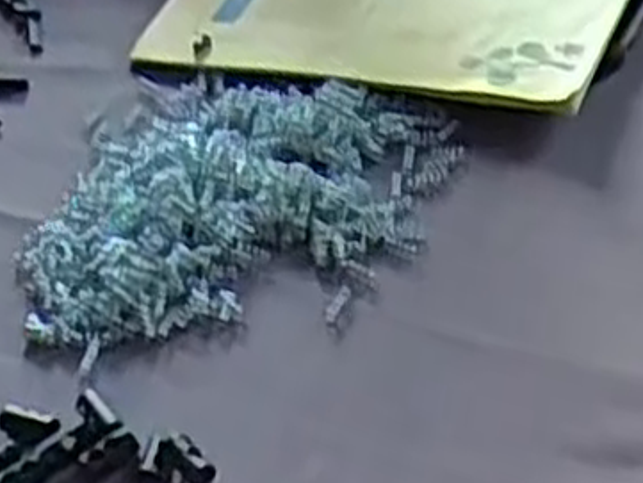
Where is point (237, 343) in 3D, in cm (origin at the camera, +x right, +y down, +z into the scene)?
(-2.8, 3.5, 44.0)

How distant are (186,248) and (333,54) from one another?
129mm

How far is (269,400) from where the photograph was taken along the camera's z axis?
41.5 cm

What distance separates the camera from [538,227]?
1.532ft

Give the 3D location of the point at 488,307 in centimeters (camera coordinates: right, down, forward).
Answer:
(5.8, 2.3, 43.6)

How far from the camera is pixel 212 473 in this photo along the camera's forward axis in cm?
39.4

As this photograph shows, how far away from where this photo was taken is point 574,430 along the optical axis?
0.390m

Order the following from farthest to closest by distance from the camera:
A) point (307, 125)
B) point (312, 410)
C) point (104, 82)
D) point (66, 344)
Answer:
1. point (104, 82)
2. point (307, 125)
3. point (66, 344)
4. point (312, 410)

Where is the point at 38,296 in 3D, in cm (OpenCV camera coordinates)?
(-10.1, 2.0, 46.9)

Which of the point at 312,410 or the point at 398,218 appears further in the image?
the point at 398,218

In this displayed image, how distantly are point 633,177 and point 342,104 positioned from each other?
12.1 cm

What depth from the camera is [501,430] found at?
1.292 ft

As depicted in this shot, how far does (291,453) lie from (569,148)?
17.1 centimetres

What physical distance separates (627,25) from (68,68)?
0.831ft

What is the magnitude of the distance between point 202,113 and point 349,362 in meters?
0.156

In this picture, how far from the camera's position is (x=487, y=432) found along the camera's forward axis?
39.5 cm

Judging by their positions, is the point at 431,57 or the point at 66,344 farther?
the point at 431,57

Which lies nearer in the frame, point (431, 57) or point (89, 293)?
point (89, 293)

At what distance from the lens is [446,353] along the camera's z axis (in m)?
0.426

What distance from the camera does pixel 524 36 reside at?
53.0 centimetres

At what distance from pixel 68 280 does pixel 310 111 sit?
0.118 meters

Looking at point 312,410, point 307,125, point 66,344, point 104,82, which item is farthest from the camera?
point 104,82

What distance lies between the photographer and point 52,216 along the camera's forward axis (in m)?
0.503
